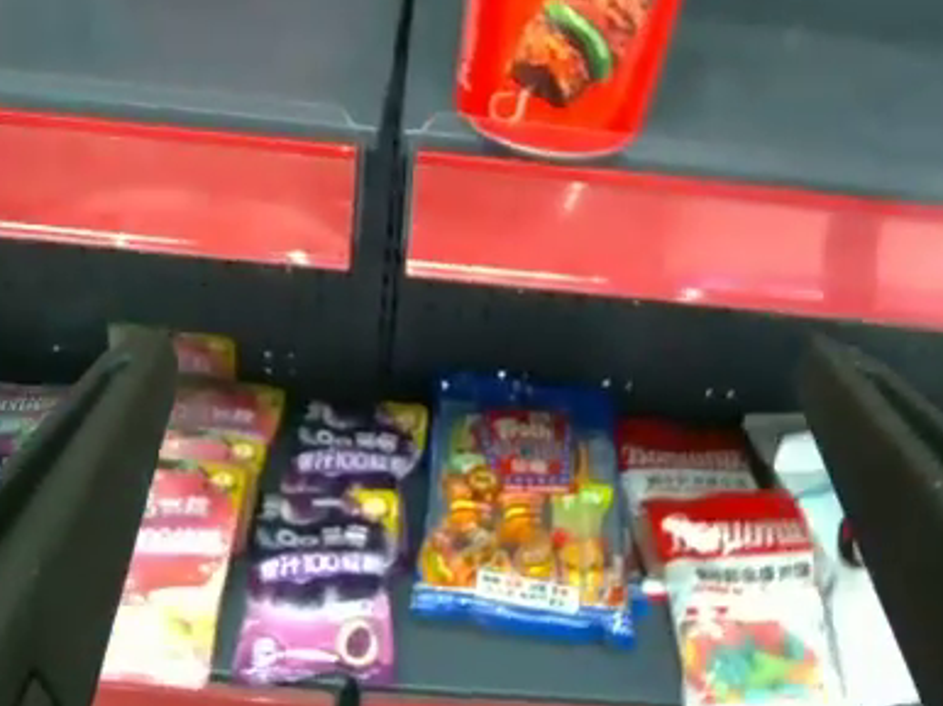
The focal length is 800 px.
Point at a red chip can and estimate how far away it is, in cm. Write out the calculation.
Pixel: (570, 1)
Opposite edges: (462, 30), (664, 54)
Size in pixels = √((664 − 462)² + (54 − 30)²) = 203 px
True size ≈ 6.2 cm
Distance = focal length × true size ÷ size in pixels = 800 × 6.2 ÷ 203 = 24.4 cm
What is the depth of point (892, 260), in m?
0.258
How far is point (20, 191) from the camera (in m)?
0.251
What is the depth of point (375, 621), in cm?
56.1
